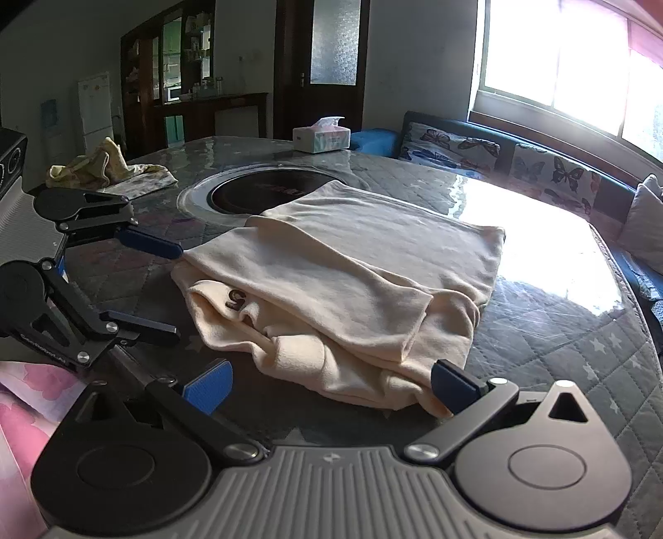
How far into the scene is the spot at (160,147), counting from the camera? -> roughly 372.9 cm
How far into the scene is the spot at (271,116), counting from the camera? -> roughly 254.2 cm
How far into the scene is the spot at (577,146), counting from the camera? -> roughly 179.3 cm
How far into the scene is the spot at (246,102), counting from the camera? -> roughly 238.0 cm
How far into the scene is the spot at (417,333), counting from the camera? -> roughly 21.1 cm
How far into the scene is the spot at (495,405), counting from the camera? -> roughly 7.1 cm
